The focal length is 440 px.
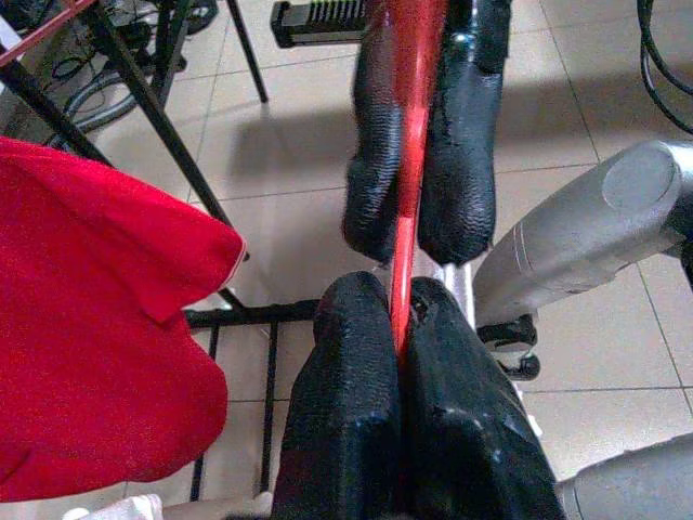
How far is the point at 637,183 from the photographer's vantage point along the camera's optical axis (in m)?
0.353

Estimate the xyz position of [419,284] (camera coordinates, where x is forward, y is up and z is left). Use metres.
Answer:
(0.084, -0.004, -0.014)

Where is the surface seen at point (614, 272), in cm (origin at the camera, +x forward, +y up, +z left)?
(41.6, -0.9, -25.5)

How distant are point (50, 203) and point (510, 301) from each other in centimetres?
47.2

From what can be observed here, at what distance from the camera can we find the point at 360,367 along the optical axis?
0.205 ft

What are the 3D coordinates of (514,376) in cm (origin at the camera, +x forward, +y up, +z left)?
(82.9, -21.6, -31.6)

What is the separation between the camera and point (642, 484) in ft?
1.113

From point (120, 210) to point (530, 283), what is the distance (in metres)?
0.405

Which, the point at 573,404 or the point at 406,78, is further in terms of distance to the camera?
the point at 573,404

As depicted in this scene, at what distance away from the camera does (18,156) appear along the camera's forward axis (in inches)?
11.64

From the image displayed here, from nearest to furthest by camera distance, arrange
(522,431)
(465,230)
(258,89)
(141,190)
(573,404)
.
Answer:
(522,431) → (465,230) → (141,190) → (573,404) → (258,89)

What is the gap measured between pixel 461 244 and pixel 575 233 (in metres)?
0.370

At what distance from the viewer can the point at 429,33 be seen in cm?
8.6

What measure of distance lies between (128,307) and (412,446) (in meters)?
0.448

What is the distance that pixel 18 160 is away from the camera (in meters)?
0.297

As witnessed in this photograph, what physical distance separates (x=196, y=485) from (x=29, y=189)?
740 millimetres

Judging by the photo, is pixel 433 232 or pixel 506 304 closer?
pixel 433 232

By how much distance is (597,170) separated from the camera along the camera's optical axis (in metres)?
0.390

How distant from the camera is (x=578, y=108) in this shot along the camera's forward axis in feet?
3.793

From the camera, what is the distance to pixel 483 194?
0.279 ft

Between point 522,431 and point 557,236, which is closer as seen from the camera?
point 522,431

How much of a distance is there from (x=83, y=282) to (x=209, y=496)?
64.7cm

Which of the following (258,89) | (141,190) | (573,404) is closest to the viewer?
(141,190)
